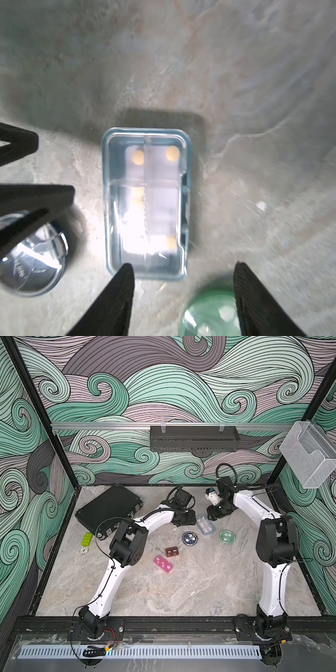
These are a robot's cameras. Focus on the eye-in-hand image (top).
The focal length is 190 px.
Find: distance between gripper tips and the dark-blue round pillbox near (x=31, y=262).
151 millimetres.

